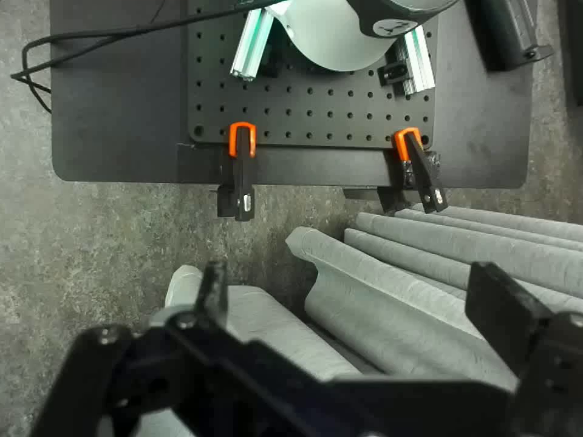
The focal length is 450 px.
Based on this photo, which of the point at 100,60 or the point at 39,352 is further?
the point at 39,352

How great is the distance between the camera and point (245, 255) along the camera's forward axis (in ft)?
4.75

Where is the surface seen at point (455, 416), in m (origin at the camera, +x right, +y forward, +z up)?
(0.031, 0.088, -0.038)

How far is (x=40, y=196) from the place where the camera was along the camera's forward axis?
1.25 meters

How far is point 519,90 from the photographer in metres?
0.58

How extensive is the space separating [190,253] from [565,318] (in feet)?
4.40

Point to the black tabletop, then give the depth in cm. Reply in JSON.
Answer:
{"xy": [118, 109], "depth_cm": 44.4}

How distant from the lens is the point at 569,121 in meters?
1.76

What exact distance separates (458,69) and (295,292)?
105.6cm

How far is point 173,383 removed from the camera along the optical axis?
113mm

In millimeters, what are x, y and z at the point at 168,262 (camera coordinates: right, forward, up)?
(-390, 1385, -140)

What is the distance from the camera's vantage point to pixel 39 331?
1.28 m

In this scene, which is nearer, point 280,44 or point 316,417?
point 316,417

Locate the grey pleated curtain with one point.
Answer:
[403, 328]

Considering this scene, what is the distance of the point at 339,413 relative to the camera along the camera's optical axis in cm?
7.6

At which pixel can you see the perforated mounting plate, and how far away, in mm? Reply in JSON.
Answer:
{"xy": [306, 124], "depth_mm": 482}

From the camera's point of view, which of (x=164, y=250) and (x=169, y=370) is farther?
(x=164, y=250)

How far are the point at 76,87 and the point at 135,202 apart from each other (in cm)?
95.0

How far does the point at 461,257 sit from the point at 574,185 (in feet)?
4.25

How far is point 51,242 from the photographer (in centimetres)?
127.3
